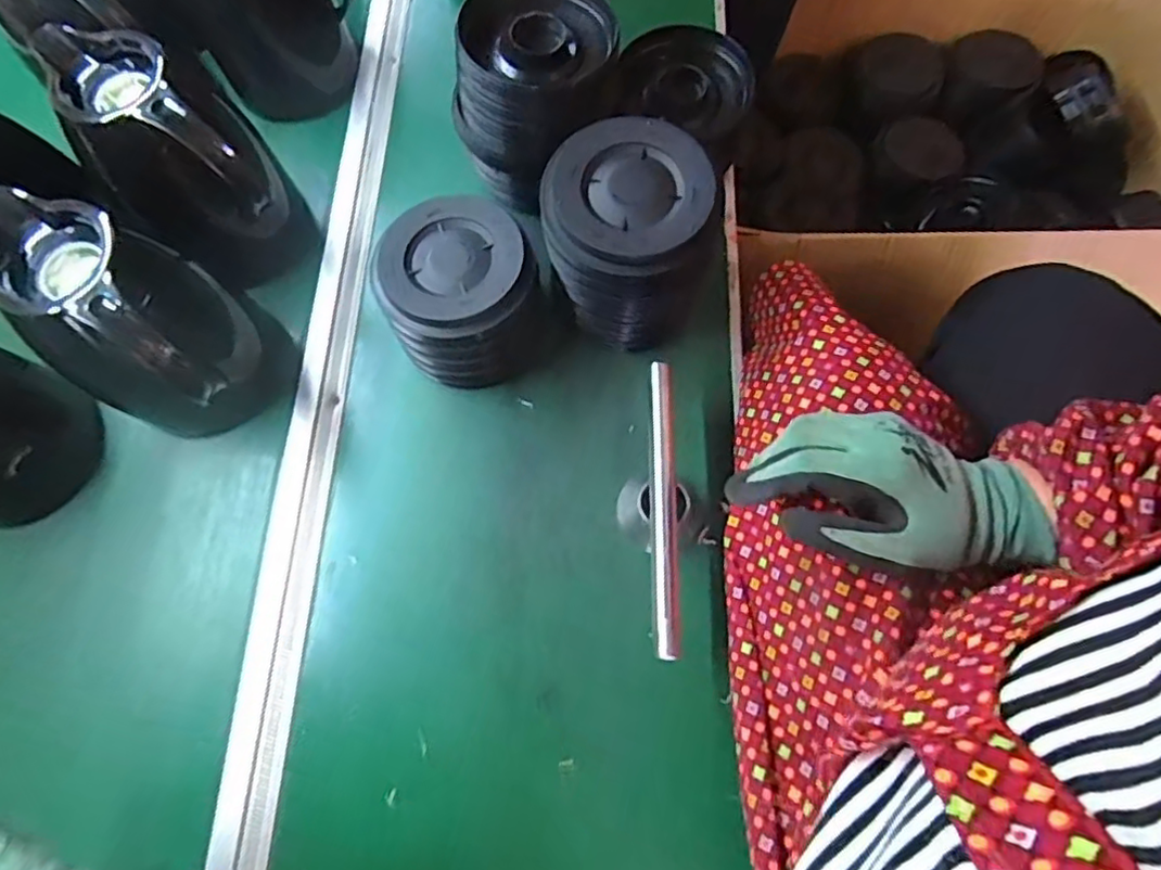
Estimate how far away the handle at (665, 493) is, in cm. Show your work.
Opposite edges: (665, 363), (665, 662)
Actual size ≈ 21.1 cm
Size in the image = 662 - 363 = 299 px
Focal length ≈ 690 px
Depth = focal length · actual size / size in the image = 690 · 21.1 / 299 = 48.7 cm
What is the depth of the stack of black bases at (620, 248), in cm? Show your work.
Opposite edges: (632, 117), (632, 352)
Actual size ≈ 18.1 cm
Size in the image = 352 - 117 = 235 px
Depth = focal length · actual size / size in the image = 690 · 18.1 / 235 = 53.1 cm
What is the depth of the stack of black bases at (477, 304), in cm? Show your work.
Opposite edges: (418, 203), (512, 381)
Actual size ≈ 16.0 cm
Size in the image = √((512 - 418)² + (381 - 203)²) = 201 px
Depth = focal length · actual size / size in the image = 690 · 16.0 / 201 = 54.9 cm
